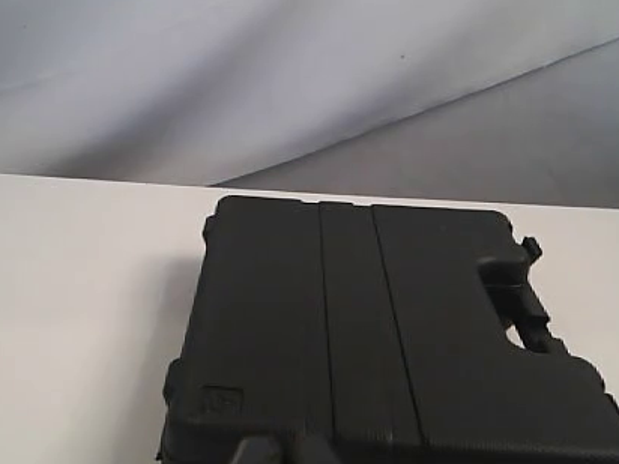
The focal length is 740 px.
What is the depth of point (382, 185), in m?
1.00
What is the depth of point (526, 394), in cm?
35.3
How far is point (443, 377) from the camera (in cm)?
35.6
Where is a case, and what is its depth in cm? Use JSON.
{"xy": [347, 325], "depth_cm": 39.0}
